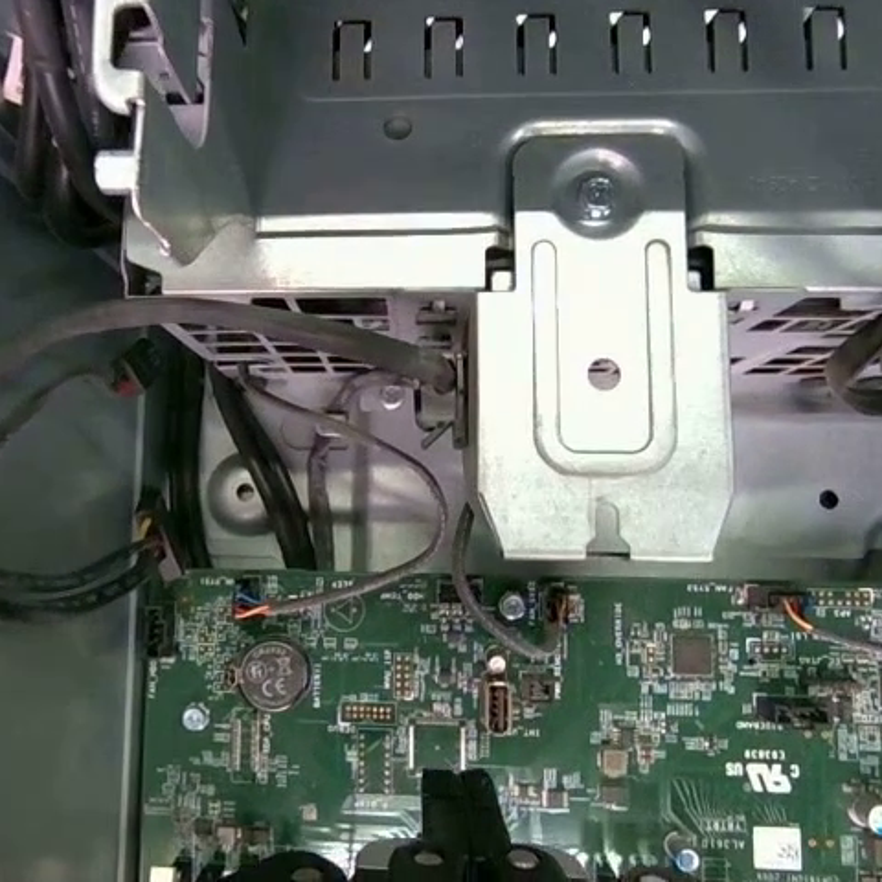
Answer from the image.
**Rotate this picture by 180°. Which side is the folded bare-steel bracket on relative to the slotted grey sheet-metal cage, left or right? Answer in JSON.**
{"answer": "left"}

**If this photo were rotated 90 degrees clockwise, would the folded bare-steel bracket end up above or below the round silver coin battery at 269,675? Answer in JSON.**
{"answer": "below"}

**Printing this photo line by line beginning at the top, would the slotted grey sheet-metal cage start printing earlier than the round silver coin battery at 269,675? Answer in JSON.**
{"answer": "yes"}

